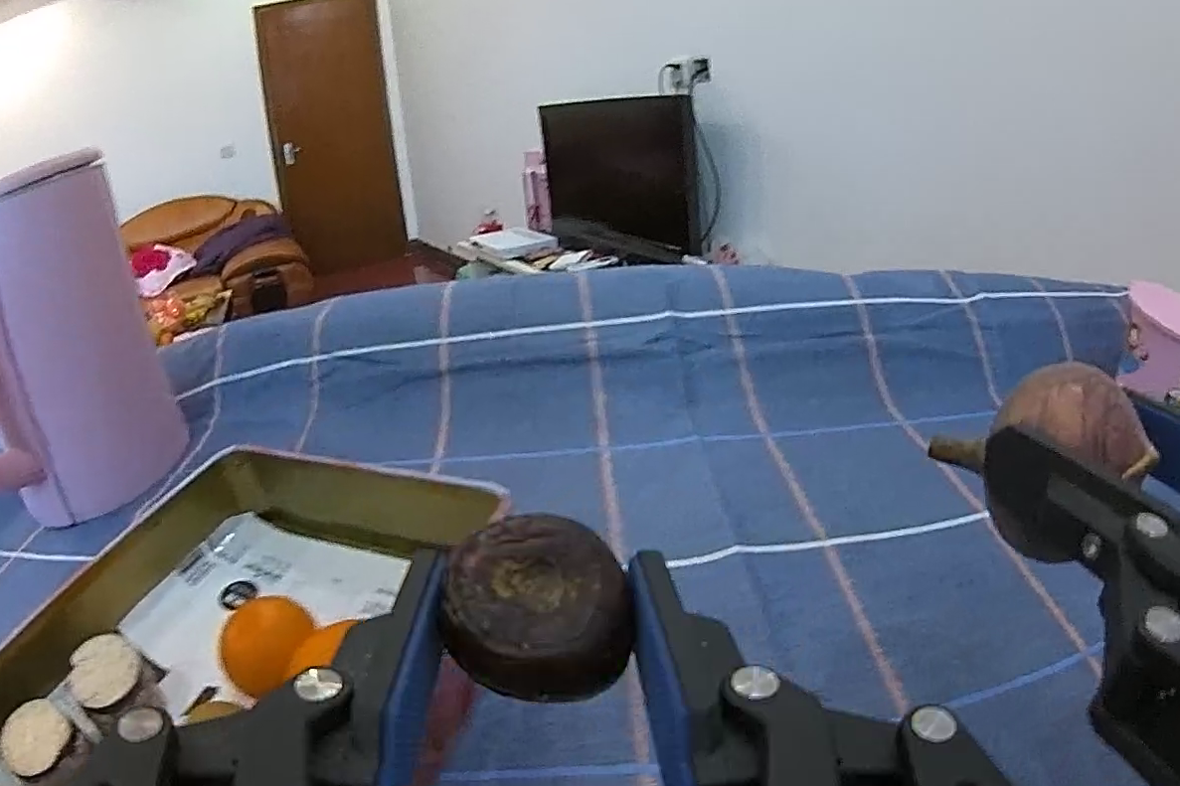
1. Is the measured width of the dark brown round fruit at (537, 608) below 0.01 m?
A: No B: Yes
A
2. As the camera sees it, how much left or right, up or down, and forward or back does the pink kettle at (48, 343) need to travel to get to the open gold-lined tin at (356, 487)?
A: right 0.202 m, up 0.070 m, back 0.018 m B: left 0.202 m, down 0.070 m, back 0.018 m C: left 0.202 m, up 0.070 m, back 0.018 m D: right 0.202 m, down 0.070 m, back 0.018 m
D
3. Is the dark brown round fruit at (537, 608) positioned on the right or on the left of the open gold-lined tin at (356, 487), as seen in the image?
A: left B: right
B
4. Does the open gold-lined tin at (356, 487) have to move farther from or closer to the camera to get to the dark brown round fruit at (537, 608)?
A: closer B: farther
A
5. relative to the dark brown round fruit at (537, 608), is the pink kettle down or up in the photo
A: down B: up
B
